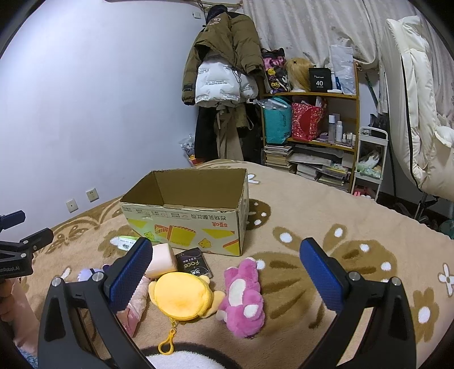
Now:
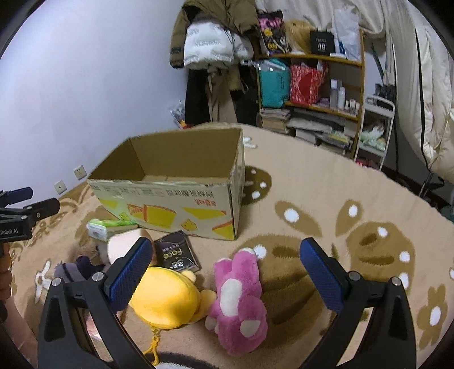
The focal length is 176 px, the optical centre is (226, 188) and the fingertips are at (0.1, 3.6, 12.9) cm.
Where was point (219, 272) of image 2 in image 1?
[228, 277]
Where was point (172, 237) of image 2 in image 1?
[190, 252]
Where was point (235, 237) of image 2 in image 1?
[240, 253]
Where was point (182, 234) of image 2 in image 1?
[198, 250]
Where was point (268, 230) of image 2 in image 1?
[266, 249]
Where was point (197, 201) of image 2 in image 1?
[213, 223]
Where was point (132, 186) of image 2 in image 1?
[163, 210]
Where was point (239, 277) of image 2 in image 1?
[243, 277]
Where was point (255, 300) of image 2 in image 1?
[255, 292]
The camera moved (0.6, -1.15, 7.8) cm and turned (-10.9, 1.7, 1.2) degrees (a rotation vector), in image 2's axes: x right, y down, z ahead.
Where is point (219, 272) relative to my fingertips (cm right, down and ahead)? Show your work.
Same point in image 1: (228, 277)
Lens distortion: too large to triangulate
Depth by eye ≈ 19.3 cm
Right of the camera ≈ -0.8 cm
Down from the camera ≈ 10.0 cm
Offset = (right, down, depth) - fingertips = (-0.8, 10.0, 19.3) - (0.1, 3.6, 12.9) = (-0.9, 6.4, 6.4) cm
Would the fingertips close on that exact spot? no
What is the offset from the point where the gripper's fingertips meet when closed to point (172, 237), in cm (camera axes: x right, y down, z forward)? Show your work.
Same point in image 1: (190, 252)
Lens distortion: too large to triangulate
Depth by eye ≈ 24.1 cm
Right of the camera ≈ -7.9 cm
Down from the camera ≈ 7.1 cm
Offset = (right, down, depth) - fingertips = (-7.9, 7.1, 24.1) - (0.1, 3.6, 12.9) = (-8.0, 3.5, 11.2) cm
Would the fingertips close on that exact spot? no
